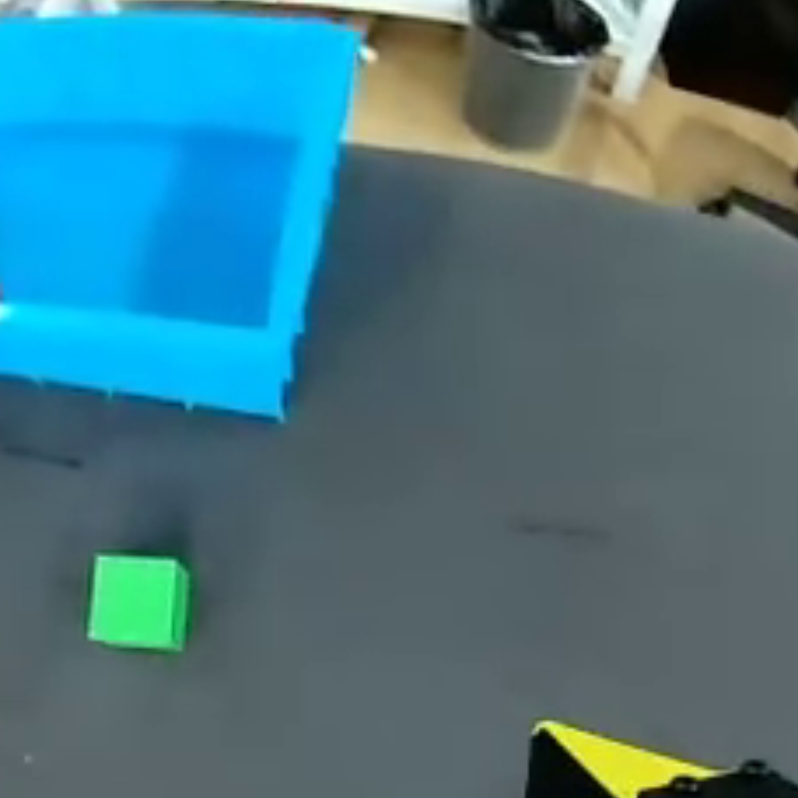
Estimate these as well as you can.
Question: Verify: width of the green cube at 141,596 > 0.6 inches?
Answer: yes

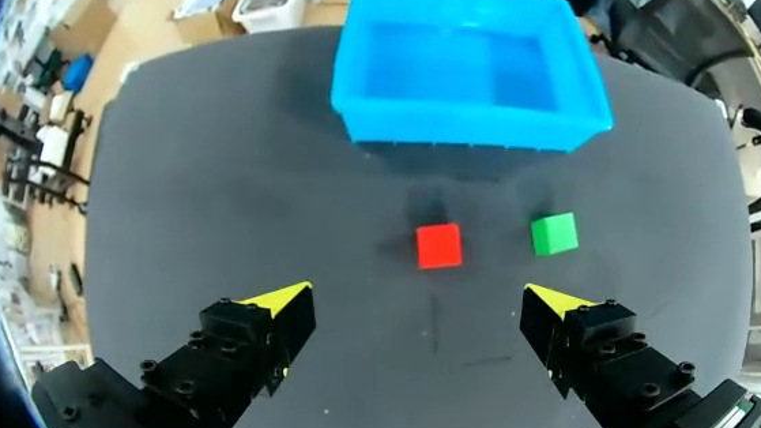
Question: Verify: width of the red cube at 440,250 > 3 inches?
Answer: no

